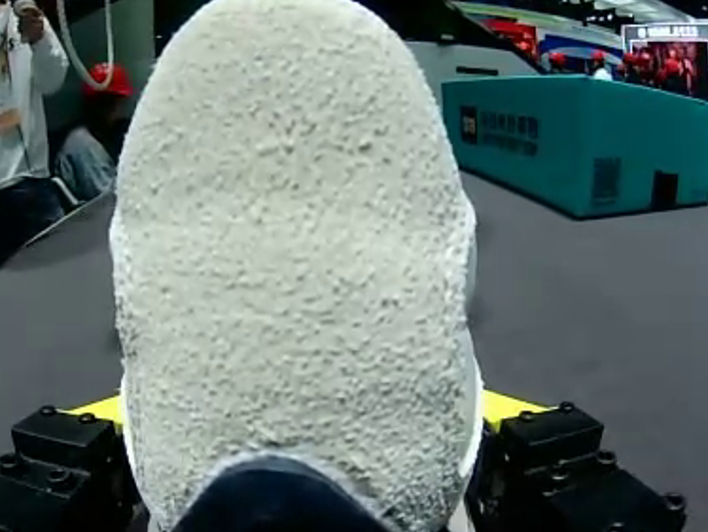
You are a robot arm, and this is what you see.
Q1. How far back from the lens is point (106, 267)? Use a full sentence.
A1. From the viewpoint of this photo, point (106, 267) is 299 millimetres away.

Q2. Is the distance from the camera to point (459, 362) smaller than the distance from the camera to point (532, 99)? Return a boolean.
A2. true

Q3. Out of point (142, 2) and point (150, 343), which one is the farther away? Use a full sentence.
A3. Ranking point (142, 2) and point (150, 343) by depth, the farther comes out as point (142, 2).

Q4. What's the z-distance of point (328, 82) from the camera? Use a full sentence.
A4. The distance from the camera to point (328, 82) comes out to 61 millimetres.

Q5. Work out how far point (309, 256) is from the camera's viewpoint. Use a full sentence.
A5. In camera coordinates, point (309, 256) has a depth of 61 millimetres.

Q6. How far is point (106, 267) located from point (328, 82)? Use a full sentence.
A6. The estimated distance from point (328, 82) to point (106, 267) is 318 millimetres.

